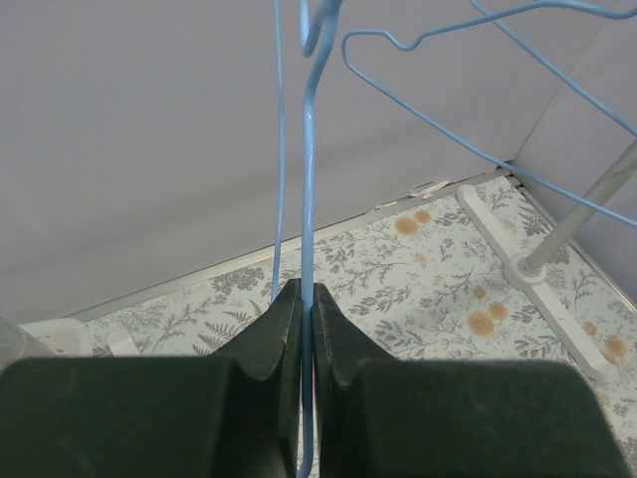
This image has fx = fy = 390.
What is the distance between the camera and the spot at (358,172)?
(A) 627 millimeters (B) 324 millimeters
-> (A)
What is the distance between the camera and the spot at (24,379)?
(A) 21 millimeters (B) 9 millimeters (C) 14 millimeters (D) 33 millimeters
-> (D)
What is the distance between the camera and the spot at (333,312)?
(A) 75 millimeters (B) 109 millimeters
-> (B)
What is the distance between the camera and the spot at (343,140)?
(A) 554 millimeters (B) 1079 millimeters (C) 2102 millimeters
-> (A)
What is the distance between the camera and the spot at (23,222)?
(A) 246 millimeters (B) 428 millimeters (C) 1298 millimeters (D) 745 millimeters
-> (B)
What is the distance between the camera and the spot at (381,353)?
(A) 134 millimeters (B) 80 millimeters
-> (B)
